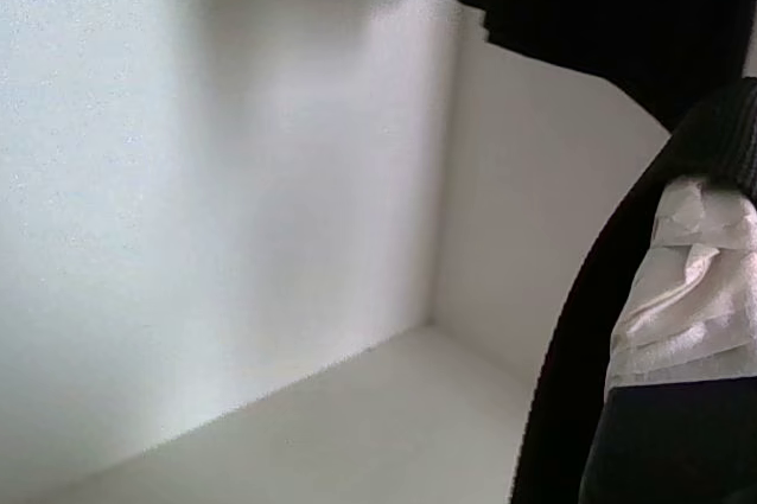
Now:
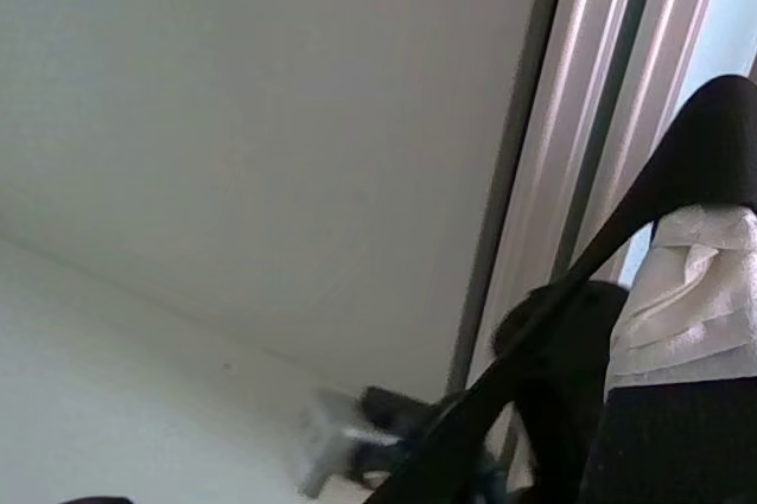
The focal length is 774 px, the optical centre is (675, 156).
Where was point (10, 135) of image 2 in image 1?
[491, 272]
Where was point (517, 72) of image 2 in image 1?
out of view
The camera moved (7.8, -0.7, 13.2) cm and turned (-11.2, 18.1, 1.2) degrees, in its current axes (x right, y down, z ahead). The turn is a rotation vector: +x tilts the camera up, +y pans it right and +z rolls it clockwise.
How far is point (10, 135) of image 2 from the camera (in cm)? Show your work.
In image 1: (491, 272)
Lens distortion: too large to triangulate
Depth by eye ≈ 59.0 cm
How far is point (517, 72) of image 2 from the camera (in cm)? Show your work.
In image 1: out of view, so can't triangulate
Depth by eye ≈ 47.3 cm
